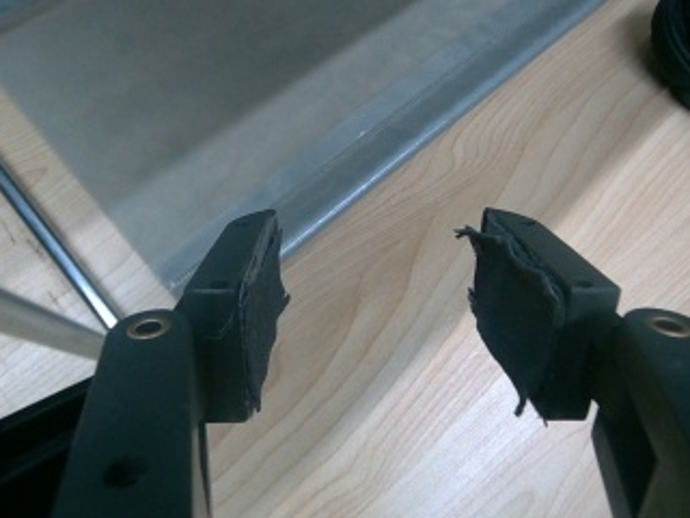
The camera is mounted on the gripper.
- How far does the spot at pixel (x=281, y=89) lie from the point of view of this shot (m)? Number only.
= 0.277
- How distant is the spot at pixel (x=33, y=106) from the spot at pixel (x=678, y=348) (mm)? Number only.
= 307
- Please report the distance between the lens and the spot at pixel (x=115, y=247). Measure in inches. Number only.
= 9.4
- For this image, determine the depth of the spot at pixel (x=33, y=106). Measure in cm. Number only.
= 25.7
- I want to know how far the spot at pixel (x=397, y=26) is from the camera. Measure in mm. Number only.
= 301
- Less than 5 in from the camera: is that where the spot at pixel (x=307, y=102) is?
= nope
